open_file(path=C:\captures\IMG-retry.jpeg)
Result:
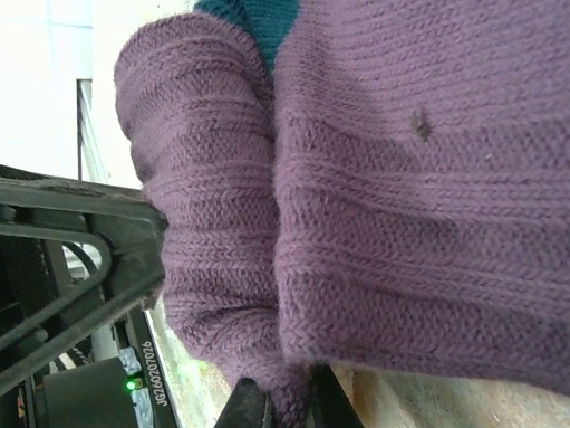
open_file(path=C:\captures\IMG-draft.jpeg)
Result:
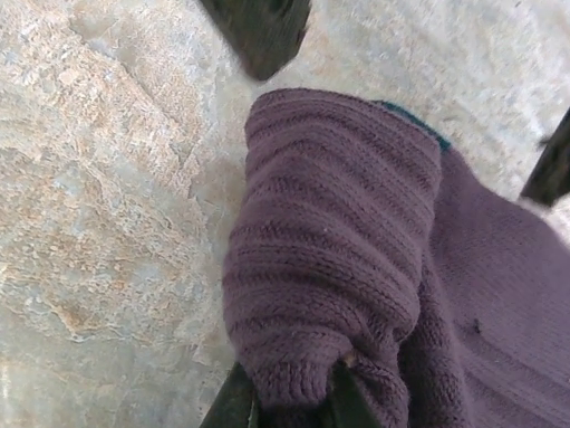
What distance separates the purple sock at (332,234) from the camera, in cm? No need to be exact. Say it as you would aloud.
Nine centimetres.
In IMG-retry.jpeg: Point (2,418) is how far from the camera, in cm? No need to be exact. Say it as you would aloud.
Twenty-four centimetres.
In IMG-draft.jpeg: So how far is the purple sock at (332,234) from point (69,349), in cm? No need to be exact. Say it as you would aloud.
Six centimetres.
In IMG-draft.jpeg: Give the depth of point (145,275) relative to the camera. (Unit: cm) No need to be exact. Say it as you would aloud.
Eleven centimetres.
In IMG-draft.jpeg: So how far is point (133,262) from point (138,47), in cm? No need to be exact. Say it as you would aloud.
Seven centimetres.
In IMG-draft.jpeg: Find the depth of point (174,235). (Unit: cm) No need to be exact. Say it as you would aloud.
Twelve centimetres.
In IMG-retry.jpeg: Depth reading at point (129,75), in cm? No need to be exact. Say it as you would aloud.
Ten centimetres.
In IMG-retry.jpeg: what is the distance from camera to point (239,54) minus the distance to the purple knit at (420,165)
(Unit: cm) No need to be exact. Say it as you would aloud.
Two centimetres.
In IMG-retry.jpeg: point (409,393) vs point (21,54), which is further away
Point (21,54).
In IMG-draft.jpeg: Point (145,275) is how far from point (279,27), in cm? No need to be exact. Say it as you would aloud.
Seven centimetres.
